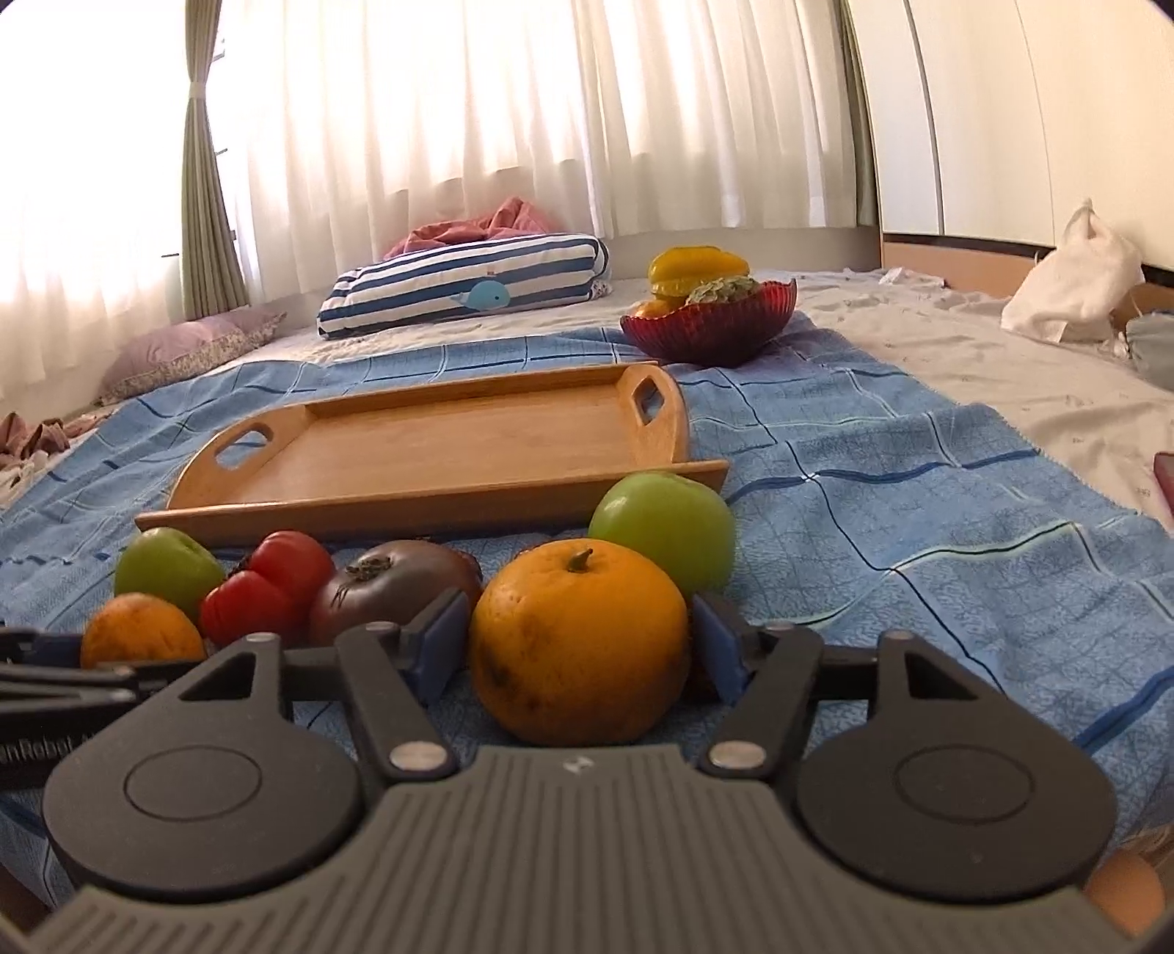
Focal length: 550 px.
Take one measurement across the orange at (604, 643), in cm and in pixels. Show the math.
True size ≈ 5.3 cm
Endpoints: (469, 643), (689, 643)
Apparent size = 689 − 469 = 220 px
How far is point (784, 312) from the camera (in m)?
0.561
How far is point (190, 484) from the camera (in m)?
0.320
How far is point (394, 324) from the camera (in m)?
1.212
